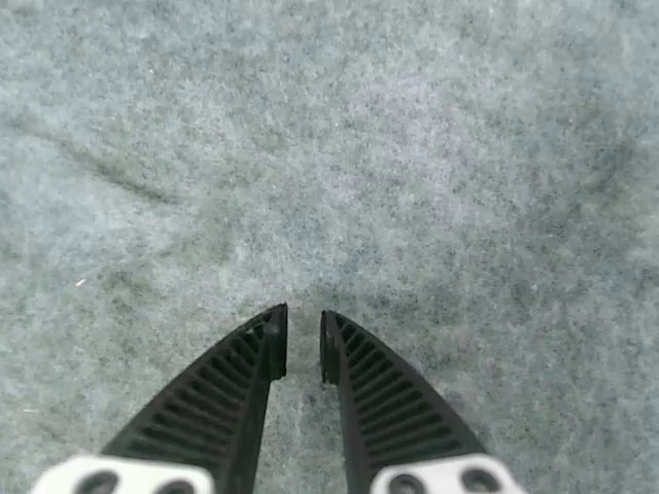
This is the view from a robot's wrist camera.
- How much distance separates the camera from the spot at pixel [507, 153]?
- 0.147 metres
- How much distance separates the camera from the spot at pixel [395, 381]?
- 0.101 metres
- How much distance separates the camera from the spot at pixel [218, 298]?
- 0.140 metres
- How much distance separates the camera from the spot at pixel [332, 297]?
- 0.141 metres
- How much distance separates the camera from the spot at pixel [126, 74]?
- 0.146 metres
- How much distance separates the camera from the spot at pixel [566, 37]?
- 0.151 metres
